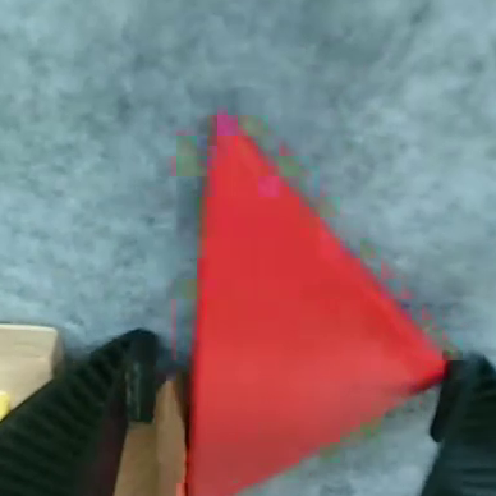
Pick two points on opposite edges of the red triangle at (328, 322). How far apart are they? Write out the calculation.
Actual size ≈ 4.0 cm
Edges: (197, 314), (416, 328)
Size in the image = √((416 − 197)² + (328 − 314)²) = 219 px
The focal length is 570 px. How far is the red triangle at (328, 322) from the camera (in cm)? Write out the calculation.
Depth = focal length × actual size ÷ size in the image = 570 × 4.0 ÷ 219 = 10.4 cm
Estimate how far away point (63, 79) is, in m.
0.084
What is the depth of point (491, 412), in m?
0.094
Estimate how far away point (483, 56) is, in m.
0.081
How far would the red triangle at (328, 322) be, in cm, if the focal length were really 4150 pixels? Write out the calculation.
Depth = focal length × actual size ÷ size in the image = 4150 × 4.0 ÷ 219 = 75.8 cm
